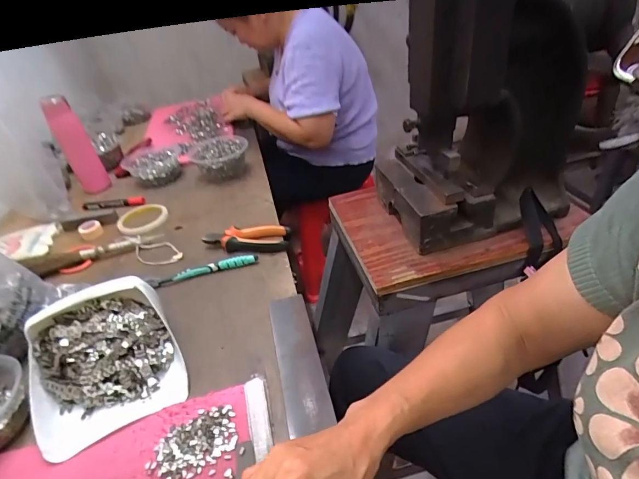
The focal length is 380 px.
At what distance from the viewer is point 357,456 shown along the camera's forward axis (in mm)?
294

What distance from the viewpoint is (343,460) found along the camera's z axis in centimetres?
28.8

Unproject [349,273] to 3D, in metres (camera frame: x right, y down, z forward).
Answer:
(0.069, 0.079, 0.867)

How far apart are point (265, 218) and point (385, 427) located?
0.515 metres

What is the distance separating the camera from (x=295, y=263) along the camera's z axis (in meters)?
1.510

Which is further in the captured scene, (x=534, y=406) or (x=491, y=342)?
(x=534, y=406)

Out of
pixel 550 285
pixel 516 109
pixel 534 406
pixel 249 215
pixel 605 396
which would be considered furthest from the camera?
pixel 249 215

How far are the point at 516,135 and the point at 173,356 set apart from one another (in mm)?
589

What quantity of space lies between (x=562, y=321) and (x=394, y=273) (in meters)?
0.274

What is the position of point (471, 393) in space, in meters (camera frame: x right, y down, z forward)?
(0.145, 0.148, 0.364)

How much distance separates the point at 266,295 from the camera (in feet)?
1.793

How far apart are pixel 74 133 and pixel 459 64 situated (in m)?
0.810

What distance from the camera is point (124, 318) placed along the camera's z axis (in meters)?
0.469

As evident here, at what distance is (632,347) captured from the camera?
25.6 centimetres

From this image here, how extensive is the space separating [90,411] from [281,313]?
0.239 m

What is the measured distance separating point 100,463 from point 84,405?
0.242ft

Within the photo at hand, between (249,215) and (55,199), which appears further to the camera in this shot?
(55,199)

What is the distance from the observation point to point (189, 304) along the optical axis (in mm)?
543

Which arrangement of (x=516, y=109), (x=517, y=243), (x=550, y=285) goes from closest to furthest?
1. (x=550, y=285)
2. (x=516, y=109)
3. (x=517, y=243)

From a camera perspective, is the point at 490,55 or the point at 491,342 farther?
the point at 490,55

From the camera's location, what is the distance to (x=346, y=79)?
1127 millimetres

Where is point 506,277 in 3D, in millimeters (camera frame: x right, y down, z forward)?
(313, 63, 637)

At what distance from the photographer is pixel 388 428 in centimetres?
31.6
